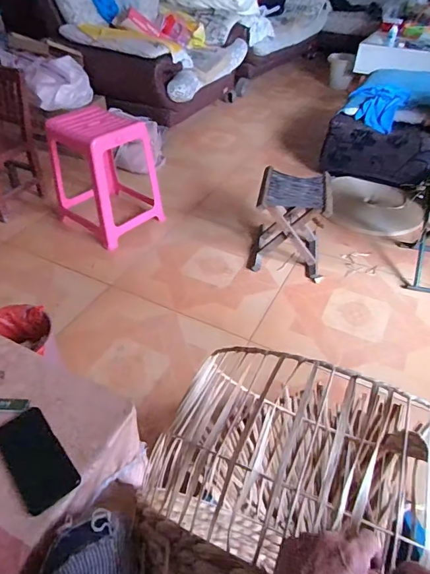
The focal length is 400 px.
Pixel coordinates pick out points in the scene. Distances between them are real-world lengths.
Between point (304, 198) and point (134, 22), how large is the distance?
1589mm

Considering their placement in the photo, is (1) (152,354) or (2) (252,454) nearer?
(2) (252,454)

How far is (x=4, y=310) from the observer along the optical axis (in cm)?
112.2

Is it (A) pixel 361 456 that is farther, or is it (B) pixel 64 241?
(B) pixel 64 241

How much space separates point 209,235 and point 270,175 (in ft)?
1.284

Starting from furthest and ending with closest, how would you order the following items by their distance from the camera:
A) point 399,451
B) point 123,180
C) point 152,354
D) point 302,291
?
point 123,180 > point 302,291 > point 152,354 > point 399,451

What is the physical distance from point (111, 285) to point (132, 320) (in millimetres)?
200

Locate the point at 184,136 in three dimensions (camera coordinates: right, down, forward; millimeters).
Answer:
(-207, -1012, 2684)

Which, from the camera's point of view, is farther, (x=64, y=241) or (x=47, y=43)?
(x=47, y=43)

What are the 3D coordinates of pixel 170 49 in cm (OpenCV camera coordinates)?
(-23.8, -127.0, 212.5)

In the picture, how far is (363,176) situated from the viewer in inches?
85.28

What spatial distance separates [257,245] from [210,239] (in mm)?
230

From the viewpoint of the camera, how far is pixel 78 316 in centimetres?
138.9

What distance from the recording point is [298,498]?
0.892 meters

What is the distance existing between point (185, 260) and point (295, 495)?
3.333ft

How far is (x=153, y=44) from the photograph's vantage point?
6.772 ft

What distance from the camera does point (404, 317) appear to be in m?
1.458

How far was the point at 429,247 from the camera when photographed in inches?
68.02

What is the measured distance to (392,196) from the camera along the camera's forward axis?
6.431 feet

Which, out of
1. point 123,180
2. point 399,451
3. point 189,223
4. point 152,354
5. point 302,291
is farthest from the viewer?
point 123,180

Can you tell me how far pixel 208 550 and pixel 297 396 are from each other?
55.0 centimetres

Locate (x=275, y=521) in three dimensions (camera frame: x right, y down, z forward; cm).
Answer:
(13.4, 52.2, 88.5)

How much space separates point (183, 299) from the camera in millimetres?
1535
